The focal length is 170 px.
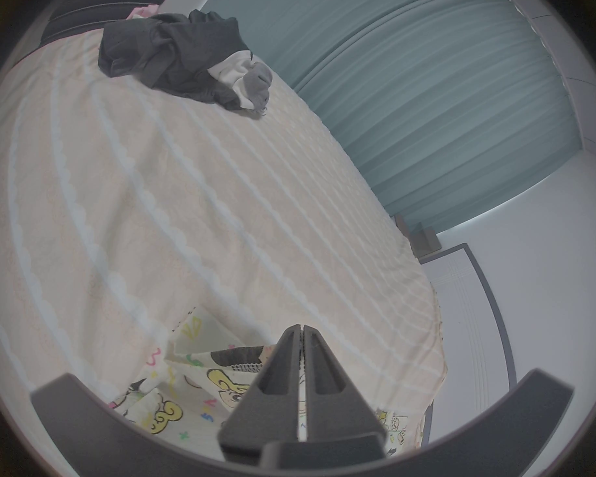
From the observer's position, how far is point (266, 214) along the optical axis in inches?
10.74

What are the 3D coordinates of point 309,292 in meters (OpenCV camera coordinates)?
(0.018, 0.087, 0.267)

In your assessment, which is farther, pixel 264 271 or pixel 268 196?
pixel 268 196

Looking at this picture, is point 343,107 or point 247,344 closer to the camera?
point 247,344

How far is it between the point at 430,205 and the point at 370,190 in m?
0.779

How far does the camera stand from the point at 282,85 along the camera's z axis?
2.516 feet

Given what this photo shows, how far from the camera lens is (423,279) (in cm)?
70.5

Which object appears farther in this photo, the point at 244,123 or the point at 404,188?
the point at 404,188

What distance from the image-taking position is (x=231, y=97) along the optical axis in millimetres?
299

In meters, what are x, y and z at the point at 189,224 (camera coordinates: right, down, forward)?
(-0.127, -0.017, 0.176)

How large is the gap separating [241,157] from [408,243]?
1.223 metres

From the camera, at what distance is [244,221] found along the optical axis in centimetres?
23.5

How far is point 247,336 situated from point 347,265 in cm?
28.7

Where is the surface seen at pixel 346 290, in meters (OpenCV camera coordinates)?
(0.103, 0.112, 0.343)

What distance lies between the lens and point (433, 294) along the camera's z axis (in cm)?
77.7

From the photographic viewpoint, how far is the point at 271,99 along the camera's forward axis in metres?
0.534

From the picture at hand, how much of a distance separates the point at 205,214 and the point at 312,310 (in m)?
0.206

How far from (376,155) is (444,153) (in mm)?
548

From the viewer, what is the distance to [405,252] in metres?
0.842

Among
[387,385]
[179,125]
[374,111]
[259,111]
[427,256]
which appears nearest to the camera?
[179,125]

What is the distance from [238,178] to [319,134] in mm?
653

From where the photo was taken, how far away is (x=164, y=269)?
0.460 ft

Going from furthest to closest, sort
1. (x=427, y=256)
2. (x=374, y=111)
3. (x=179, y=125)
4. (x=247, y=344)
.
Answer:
(x=427, y=256) > (x=374, y=111) > (x=179, y=125) > (x=247, y=344)
